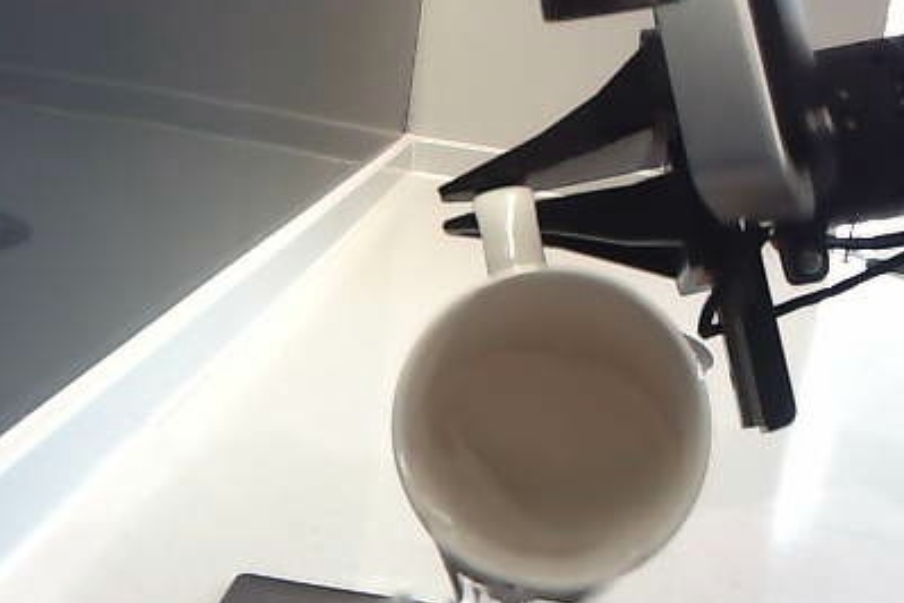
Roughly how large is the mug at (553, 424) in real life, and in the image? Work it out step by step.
Physical span ≈ 8.7 cm
Endpoints: (486, 579), (615, 282)
Apparent span = √((615 − 486)² + (579 − 282)²) = 324 px
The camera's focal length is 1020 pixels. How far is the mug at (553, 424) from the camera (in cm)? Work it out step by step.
Depth = focal length × physical span ÷ apparent span = 1020 × 8.7 ÷ 324 = 27.4 cm
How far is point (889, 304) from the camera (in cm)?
114.1
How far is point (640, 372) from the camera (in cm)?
29.0
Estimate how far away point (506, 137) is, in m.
1.410
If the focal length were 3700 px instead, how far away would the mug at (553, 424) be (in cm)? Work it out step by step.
Depth = focal length × physical span ÷ apparent span = 3700 × 8.7 ÷ 324 = 99.4 cm
